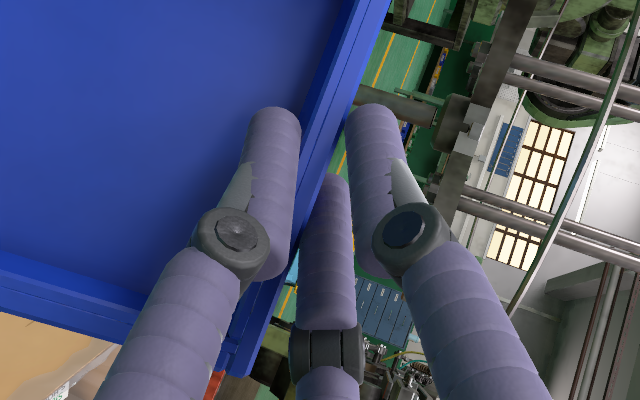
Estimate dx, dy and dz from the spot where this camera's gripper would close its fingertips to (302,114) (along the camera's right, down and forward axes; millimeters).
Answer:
(-6, -17, 11)

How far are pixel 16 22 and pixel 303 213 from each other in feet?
0.281

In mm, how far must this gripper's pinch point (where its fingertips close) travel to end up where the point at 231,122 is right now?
32

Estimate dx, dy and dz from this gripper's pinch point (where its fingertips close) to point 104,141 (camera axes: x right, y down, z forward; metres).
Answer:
(-0.057, -0.009, 0.003)

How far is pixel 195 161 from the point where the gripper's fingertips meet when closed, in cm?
3.7

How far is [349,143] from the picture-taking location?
12.2cm

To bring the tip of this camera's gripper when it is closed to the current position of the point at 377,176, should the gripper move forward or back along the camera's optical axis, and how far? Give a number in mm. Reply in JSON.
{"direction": "back", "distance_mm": 24}

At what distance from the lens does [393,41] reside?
413.9 cm

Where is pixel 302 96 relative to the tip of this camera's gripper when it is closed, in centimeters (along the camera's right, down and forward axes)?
(-0.6, -2.3, 1.6)

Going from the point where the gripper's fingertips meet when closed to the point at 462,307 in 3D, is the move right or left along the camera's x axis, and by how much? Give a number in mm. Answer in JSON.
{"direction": "right", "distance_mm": 20}

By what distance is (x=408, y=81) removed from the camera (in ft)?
20.273

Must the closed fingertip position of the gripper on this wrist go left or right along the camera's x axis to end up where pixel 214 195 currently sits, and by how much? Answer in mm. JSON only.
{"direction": "left", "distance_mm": 30}

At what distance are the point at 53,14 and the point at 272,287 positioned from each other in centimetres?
8.8

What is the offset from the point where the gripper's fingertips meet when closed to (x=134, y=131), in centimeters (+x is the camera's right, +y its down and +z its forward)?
(-5.0, -1.2, 0.5)

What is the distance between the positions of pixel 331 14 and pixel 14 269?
0.346 feet

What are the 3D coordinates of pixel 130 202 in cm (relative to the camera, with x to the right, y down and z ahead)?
(-5.0, 0.1, 13.5)

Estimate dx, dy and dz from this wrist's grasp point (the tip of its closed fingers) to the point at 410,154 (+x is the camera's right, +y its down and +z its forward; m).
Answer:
(1.340, -0.667, 7.394)

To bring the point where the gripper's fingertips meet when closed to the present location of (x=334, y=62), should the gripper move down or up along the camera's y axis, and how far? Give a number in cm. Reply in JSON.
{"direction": "up", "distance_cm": 2.8}

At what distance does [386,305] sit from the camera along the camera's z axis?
6.475m

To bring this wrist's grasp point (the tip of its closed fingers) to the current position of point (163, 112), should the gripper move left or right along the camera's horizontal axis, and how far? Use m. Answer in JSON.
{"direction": "left", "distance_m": 0.043}
